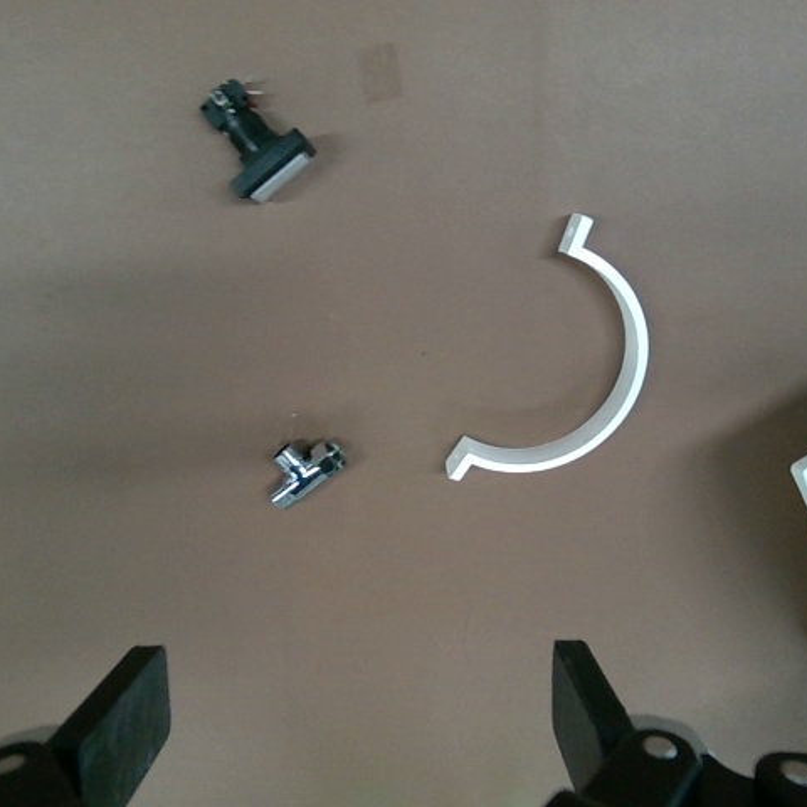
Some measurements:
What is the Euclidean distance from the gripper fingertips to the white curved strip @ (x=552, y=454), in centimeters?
Around 31.3 cm, I'd say.
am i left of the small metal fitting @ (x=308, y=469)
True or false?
false
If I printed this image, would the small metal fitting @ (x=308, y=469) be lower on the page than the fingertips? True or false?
False.
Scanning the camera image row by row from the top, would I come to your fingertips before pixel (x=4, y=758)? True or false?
True.
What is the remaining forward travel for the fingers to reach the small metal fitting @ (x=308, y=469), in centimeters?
About 28.6 cm along the axis.
